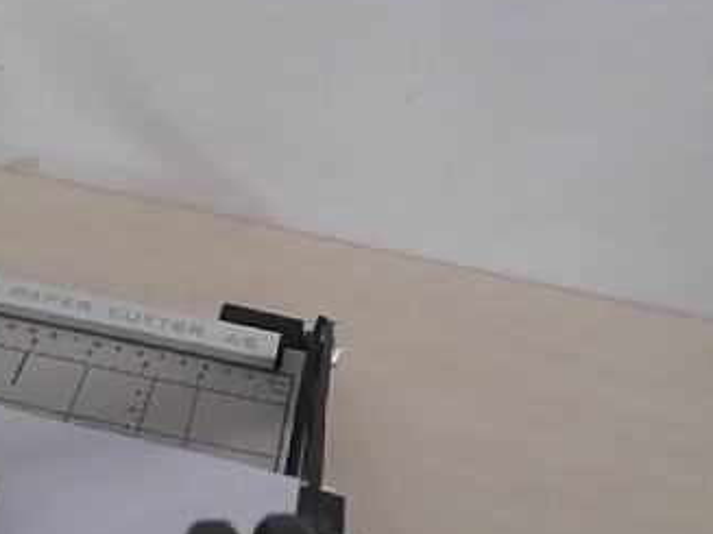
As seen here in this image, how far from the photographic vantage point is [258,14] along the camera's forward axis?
0.544 m

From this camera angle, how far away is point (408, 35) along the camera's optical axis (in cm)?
54.0

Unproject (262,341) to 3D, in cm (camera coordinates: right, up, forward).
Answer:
(-4.2, -3.4, 48.4)

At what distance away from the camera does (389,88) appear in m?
0.561

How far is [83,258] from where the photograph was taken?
0.579 m

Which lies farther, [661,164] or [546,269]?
[546,269]

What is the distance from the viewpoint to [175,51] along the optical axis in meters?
0.565

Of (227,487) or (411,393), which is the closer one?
(227,487)

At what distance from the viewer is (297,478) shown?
43.4 centimetres

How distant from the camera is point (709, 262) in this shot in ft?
1.972

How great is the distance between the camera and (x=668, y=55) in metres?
0.528

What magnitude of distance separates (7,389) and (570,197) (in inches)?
12.19

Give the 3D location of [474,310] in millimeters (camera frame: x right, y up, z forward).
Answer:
(64, -24, 599)

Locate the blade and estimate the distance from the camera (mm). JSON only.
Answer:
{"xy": [315, 395], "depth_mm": 448}

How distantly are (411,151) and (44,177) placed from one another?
220mm

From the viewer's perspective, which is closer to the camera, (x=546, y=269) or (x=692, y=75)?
(x=692, y=75)

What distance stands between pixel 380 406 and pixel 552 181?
0.155m

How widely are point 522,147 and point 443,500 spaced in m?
0.192
